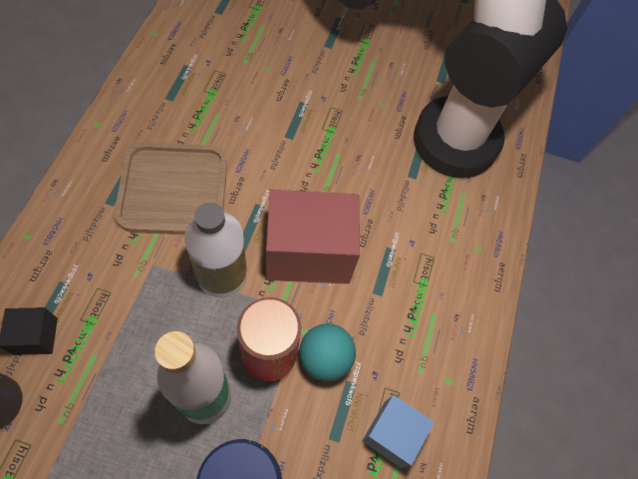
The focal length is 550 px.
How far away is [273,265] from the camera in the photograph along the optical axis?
0.669 meters

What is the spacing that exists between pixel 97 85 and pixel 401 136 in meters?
1.352

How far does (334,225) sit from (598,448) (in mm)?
1221

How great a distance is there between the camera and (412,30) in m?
0.921

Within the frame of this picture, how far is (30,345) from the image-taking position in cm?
61.6

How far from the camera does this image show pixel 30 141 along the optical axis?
1709mm

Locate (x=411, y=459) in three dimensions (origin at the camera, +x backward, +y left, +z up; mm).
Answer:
(-587, -98, -233)

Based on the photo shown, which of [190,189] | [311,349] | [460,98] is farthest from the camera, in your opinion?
[190,189]

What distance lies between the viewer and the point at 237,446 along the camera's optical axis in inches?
19.16

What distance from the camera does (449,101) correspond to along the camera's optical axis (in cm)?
74.4

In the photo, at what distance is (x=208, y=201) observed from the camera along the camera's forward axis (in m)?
0.753

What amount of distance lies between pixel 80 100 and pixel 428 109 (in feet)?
4.511

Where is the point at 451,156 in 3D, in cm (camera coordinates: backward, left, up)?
(-77.8, -18.6, 11.7)

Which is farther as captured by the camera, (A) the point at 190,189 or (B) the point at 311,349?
(A) the point at 190,189

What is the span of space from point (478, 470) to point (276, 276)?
33.0cm

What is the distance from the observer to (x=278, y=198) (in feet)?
2.158
